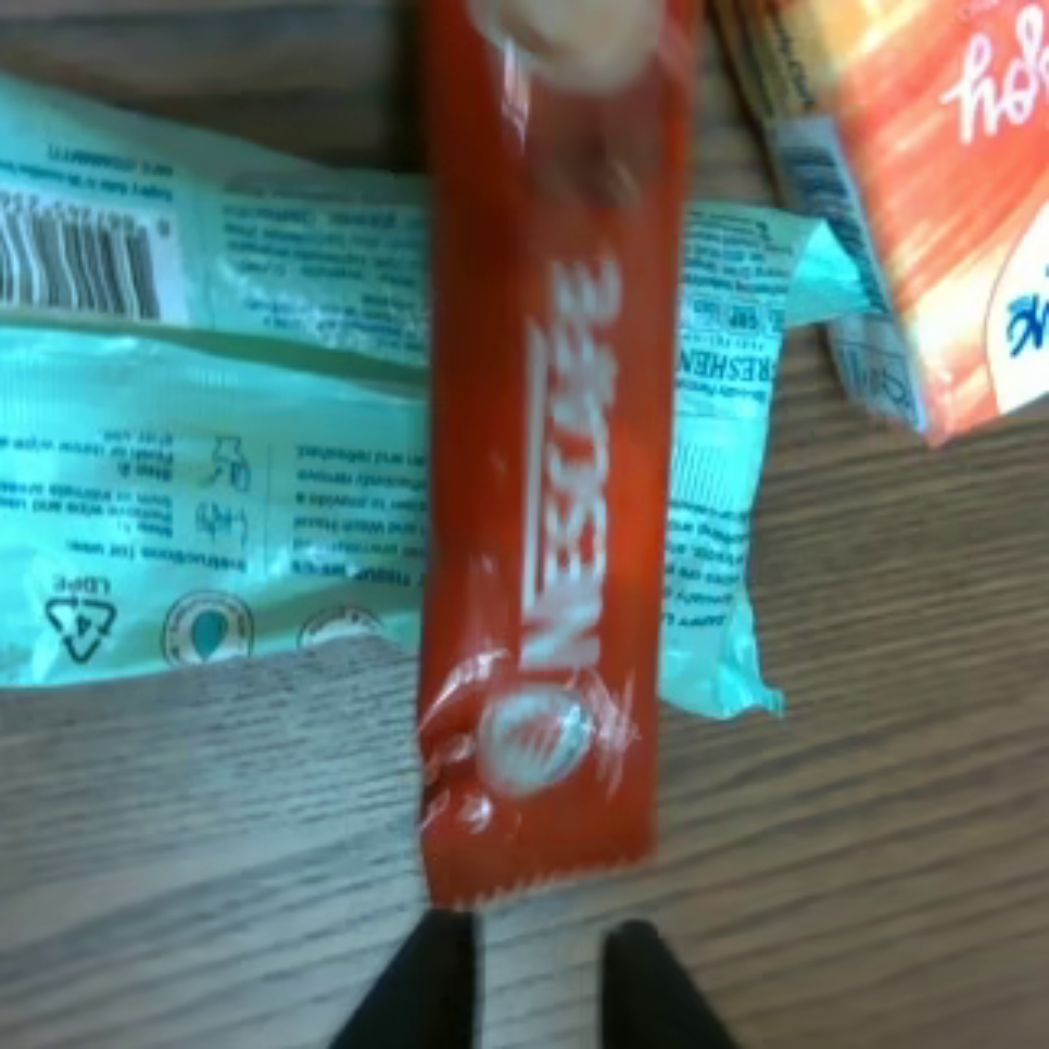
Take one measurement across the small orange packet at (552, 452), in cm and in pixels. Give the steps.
Physical span ≈ 2.7 cm
Edge pixels: (430, 451), (668, 453)
Span in the image = sqrt((668 - 430)^2 + (453 - 451)^2) = 238 px
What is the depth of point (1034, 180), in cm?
13.3
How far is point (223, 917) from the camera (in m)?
0.19
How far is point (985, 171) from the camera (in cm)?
13.1
